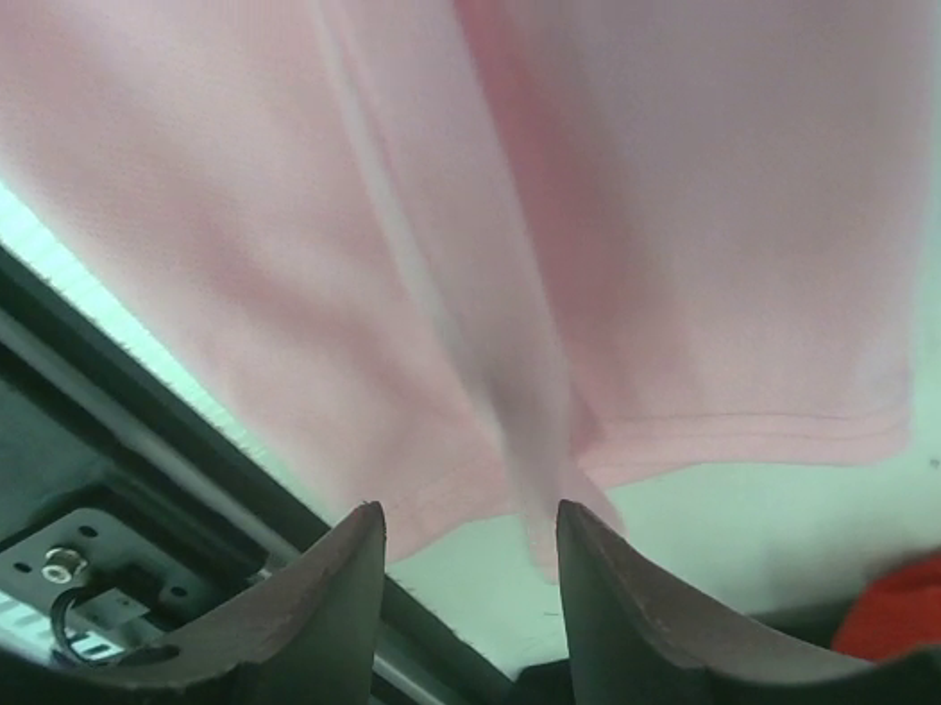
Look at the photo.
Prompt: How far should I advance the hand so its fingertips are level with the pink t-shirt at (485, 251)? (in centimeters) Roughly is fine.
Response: 6 cm

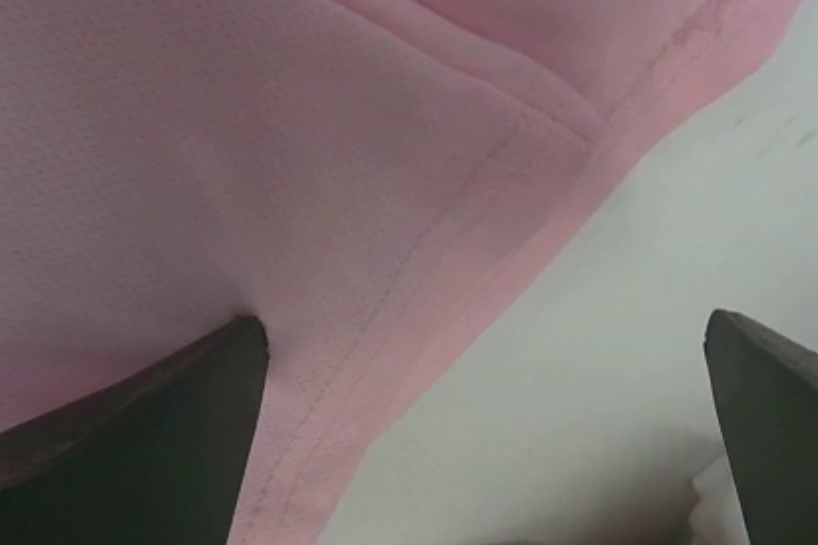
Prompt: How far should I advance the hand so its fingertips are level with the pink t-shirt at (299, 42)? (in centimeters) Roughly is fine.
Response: 2 cm

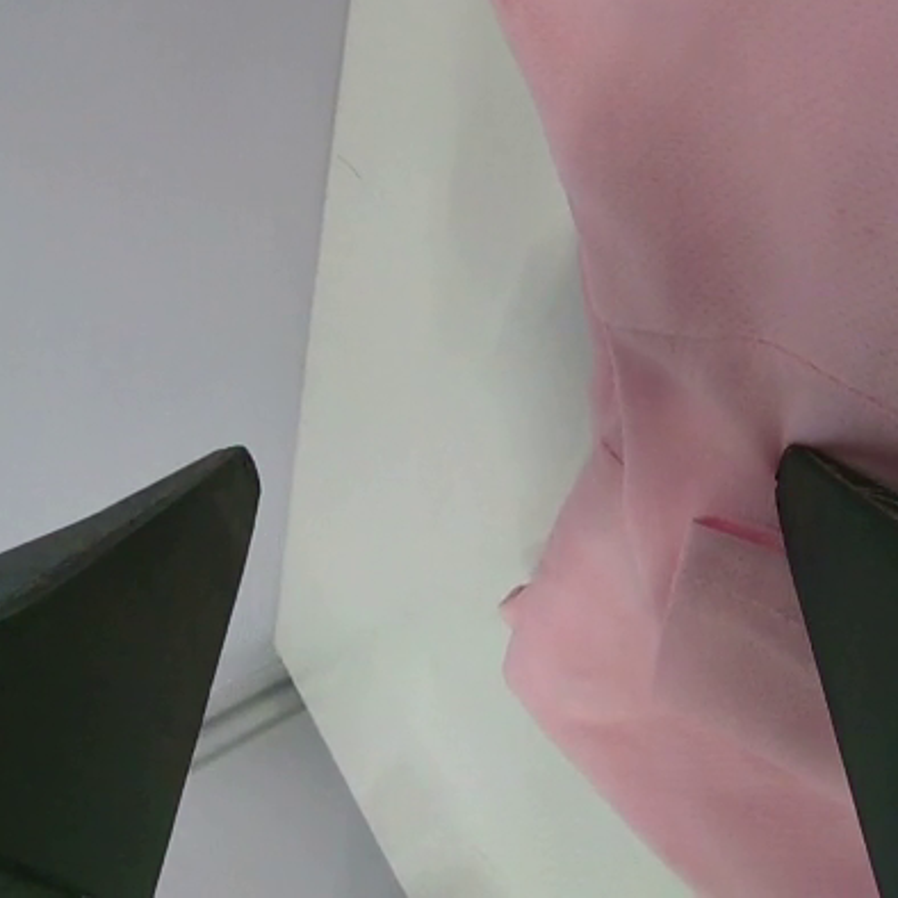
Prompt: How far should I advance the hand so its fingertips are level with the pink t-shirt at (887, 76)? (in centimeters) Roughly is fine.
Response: 2 cm

